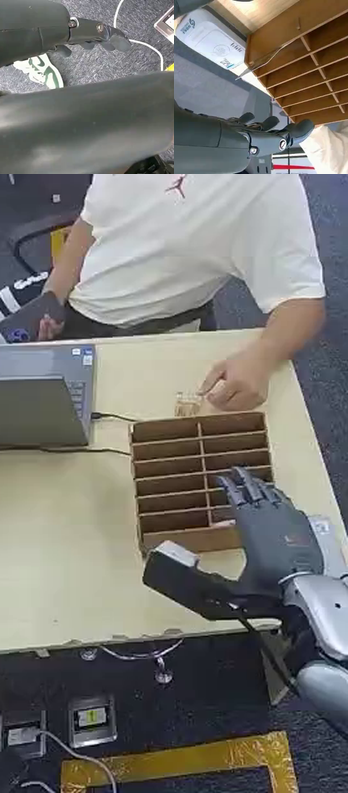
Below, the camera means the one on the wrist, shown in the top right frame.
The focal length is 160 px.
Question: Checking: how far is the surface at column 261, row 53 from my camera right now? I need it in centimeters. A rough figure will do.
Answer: About 22 cm.

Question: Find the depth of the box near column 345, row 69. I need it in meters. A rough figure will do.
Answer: About 0.20 m.

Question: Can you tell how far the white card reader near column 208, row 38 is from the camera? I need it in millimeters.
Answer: About 260 mm.

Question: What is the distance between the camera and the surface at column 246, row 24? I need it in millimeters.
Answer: About 256 mm.

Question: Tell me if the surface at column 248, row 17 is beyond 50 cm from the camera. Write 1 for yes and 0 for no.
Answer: 0

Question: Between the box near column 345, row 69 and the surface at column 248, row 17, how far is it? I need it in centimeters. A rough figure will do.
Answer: About 16 cm.

